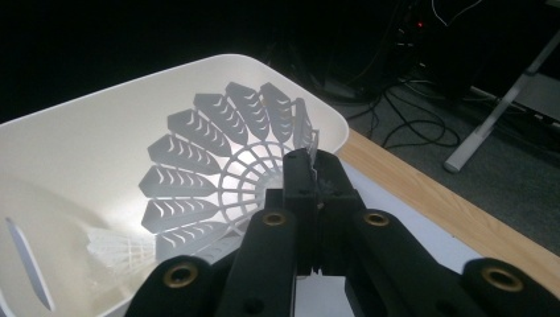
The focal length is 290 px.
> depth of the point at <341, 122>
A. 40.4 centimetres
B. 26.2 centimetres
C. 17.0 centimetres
B
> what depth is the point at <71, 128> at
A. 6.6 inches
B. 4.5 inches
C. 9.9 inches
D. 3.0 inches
C
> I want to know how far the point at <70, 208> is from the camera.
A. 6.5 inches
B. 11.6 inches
B
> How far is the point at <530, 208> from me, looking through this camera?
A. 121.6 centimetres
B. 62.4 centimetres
A
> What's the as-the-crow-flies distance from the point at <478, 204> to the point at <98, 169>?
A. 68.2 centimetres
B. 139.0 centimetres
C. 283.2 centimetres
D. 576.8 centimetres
B
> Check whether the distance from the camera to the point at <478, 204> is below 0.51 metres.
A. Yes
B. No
B
